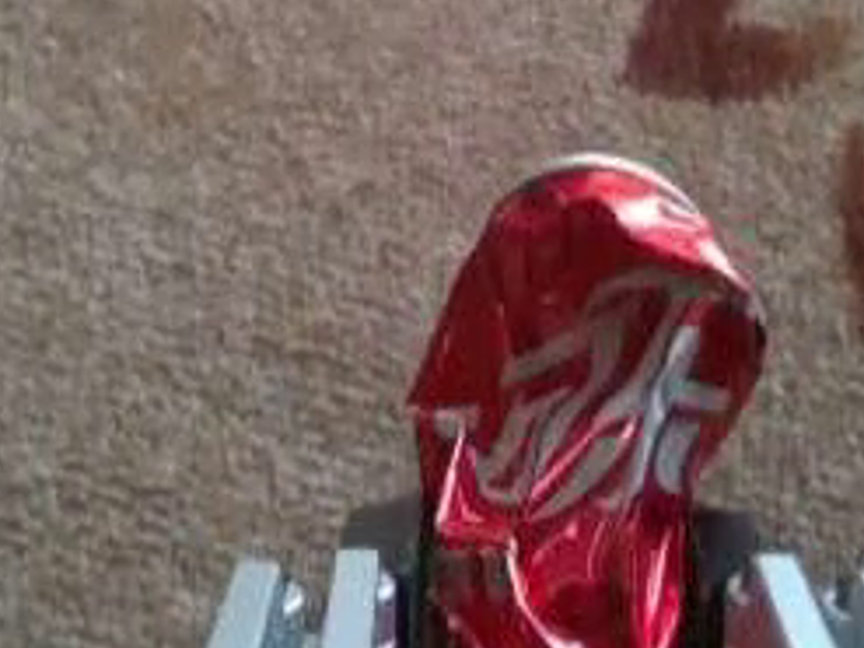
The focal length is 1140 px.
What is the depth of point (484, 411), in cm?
17.7
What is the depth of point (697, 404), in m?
0.17
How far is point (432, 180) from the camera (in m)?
0.26
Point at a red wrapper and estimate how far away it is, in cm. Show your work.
Pixel: (578, 408)
Edge pixels: (418, 378), (707, 462)
Size in the image = sqrt((707 - 418)^2 + (462 - 378)^2) = 301 px
Real size: about 4.6 cm
Depth = focal length * real size / size in the image = 1140 * 4.6 / 301 = 17.4 cm
